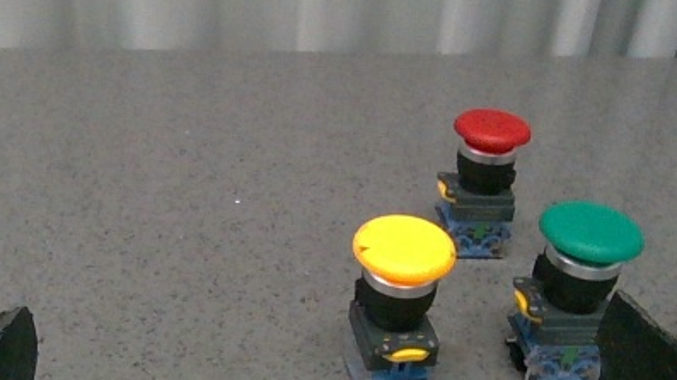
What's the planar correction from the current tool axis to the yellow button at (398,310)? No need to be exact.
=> 5 centimeters to the right / 11 centimeters down.
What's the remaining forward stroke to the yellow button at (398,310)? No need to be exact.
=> Approx. 12 centimeters.
